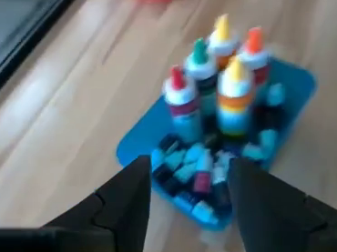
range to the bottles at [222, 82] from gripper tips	18.4 cm.
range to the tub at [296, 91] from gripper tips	24.1 cm.
